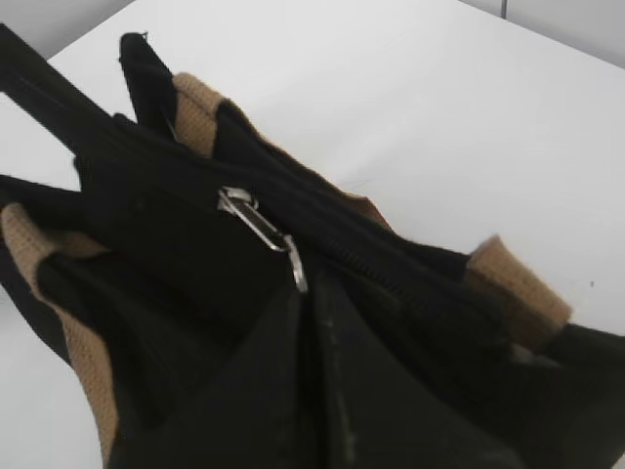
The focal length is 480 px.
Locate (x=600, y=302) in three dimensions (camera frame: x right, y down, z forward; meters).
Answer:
(0.160, 0.048, 0.271)

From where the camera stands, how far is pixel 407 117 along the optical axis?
1.204ft

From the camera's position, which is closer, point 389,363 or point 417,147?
point 389,363

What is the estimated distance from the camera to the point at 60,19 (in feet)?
1.779

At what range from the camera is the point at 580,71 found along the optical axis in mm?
353

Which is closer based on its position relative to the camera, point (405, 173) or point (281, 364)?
point (281, 364)

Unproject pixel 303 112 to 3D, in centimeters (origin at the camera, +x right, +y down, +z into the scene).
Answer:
(-0.9, -8.5, 39.2)

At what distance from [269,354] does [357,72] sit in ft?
1.165

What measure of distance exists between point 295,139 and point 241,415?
0.326 meters

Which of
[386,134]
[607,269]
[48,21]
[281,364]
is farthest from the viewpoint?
[48,21]

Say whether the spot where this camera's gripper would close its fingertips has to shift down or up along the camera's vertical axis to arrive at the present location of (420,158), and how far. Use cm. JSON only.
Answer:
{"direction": "up", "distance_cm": 6.7}

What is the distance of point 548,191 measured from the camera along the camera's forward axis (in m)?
0.311

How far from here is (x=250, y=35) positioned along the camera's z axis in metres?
0.460

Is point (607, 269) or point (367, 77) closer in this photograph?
point (607, 269)

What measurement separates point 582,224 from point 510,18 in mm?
203

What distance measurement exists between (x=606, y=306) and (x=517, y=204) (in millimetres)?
78

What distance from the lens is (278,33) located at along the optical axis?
0.453 m

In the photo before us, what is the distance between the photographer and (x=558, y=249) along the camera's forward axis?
0.291m

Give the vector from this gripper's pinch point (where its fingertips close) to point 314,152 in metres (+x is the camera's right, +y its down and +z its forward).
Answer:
(0.001, -0.075, 0.247)

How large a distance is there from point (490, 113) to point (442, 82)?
1.91 inches

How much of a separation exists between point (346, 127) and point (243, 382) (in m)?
0.317

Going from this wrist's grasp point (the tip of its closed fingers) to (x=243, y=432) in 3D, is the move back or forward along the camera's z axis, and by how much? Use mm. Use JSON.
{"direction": "back", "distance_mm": 60}

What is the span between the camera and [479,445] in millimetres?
58

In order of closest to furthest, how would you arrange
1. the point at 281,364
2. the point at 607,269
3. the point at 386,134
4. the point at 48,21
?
the point at 281,364 → the point at 607,269 → the point at 386,134 → the point at 48,21

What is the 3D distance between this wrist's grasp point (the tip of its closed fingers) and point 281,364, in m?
0.041

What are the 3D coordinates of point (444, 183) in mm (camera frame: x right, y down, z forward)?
(90, -23, 331)

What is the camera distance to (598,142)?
320 millimetres
